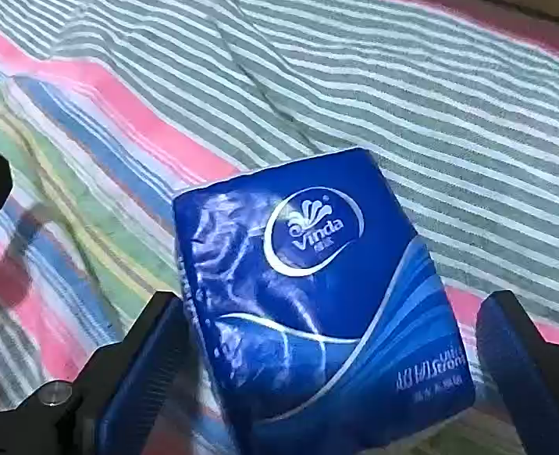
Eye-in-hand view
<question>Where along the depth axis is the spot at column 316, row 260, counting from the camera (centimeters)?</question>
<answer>Somewhere near 10.9 centimeters.</answer>
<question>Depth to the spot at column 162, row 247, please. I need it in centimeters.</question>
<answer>About 14.2 centimeters.</answer>
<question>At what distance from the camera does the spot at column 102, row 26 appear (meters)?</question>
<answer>Estimated at 0.177 meters.</answer>
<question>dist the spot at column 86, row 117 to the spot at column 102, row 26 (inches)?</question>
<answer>1.9 inches or so.</answer>
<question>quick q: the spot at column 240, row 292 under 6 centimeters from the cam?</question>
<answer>no</answer>
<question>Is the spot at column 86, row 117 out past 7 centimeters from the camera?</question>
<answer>yes</answer>
